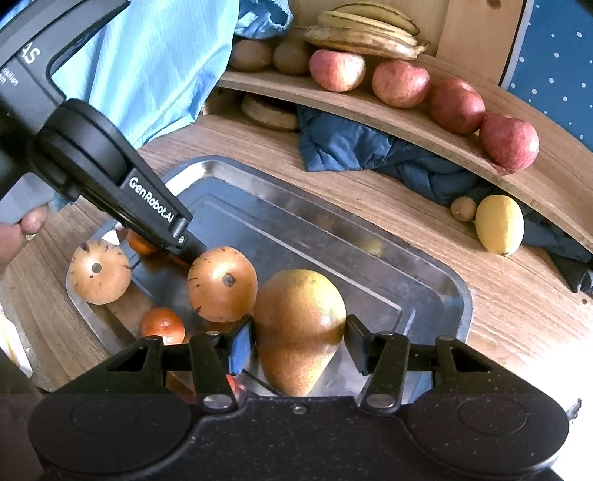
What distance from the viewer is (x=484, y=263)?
228mm

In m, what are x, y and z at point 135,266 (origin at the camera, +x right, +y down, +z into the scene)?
(-0.136, 0.009, 0.201)

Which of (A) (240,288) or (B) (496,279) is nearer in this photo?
(A) (240,288)

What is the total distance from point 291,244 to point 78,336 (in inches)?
7.51

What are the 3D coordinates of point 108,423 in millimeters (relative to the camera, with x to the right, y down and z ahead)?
(-40, 35, 40)

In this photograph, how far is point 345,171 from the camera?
293 mm

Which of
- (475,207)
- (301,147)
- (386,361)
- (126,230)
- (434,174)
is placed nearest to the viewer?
(386,361)

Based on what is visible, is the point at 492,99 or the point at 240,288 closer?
the point at 240,288

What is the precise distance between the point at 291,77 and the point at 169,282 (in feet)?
0.951

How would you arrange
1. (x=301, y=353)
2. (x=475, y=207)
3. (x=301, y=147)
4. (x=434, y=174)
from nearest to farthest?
(x=301, y=353) < (x=475, y=207) < (x=434, y=174) < (x=301, y=147)

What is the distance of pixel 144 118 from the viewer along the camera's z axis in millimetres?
266

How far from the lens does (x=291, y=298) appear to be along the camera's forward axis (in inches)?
4.81

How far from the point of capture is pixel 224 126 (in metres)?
0.338

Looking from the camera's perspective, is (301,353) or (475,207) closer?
(301,353)

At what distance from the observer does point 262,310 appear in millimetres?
128

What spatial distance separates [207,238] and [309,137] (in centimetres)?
16.4

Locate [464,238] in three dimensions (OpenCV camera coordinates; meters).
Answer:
(0.167, -0.017, 0.246)

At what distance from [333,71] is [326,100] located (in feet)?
0.114

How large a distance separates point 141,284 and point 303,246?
135 mm

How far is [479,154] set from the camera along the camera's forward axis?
9.11 inches

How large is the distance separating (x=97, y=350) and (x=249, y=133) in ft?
0.978

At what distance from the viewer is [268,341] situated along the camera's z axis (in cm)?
12.4

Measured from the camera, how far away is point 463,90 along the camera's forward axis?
21.4 cm
